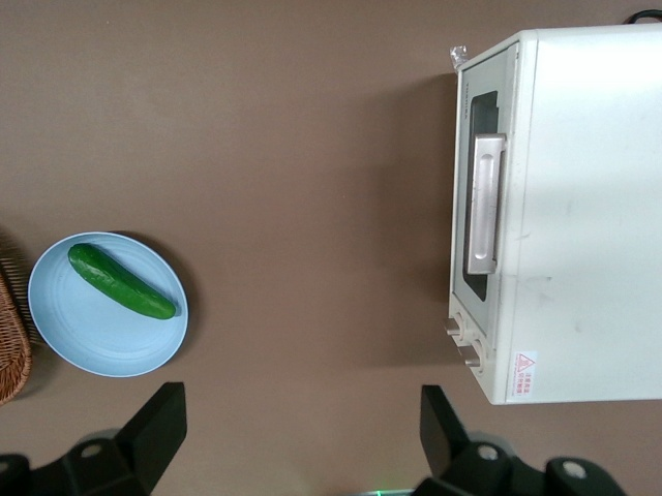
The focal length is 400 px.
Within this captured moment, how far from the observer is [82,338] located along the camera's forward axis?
23.45 inches

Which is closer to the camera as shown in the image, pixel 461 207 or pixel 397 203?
pixel 461 207

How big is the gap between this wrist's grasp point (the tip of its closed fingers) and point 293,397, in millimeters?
527

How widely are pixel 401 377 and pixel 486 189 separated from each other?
37.8 centimetres

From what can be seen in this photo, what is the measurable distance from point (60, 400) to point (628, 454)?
0.961 metres

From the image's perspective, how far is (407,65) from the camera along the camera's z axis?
0.515m

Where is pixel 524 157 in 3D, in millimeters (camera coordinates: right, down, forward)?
(165, -79, 345)

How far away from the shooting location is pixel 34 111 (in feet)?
1.702

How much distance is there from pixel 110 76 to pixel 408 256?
1.533 feet

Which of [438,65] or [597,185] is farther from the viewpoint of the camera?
[438,65]

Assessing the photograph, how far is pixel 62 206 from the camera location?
0.552 m

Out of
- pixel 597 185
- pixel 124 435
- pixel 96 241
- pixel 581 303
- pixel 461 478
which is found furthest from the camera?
pixel 96 241

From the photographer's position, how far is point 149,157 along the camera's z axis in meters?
0.538

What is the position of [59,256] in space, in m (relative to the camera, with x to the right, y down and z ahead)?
(-0.390, 0.012, 0.558)

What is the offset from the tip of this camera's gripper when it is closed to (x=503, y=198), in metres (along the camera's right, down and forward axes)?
(0.162, -0.099, 0.207)

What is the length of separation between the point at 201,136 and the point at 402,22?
11.83 inches

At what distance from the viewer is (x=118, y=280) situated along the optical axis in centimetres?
54.1

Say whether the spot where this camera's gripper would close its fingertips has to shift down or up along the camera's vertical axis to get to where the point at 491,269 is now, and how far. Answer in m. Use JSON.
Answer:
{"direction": "up", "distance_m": 0.033}

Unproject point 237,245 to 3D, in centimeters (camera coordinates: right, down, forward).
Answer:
(-14.1, -0.5, 57.4)

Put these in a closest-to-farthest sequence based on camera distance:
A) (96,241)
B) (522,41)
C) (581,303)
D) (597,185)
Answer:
(522,41)
(597,185)
(581,303)
(96,241)

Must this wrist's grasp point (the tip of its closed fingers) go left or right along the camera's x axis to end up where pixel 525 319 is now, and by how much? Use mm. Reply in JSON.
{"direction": "right", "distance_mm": 195}

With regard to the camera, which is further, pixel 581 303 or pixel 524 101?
pixel 581 303

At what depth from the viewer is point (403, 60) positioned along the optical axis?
514mm

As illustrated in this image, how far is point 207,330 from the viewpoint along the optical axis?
60.8cm

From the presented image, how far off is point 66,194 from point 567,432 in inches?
34.32

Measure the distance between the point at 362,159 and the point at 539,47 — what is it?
26.5cm

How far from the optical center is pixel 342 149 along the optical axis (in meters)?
0.541
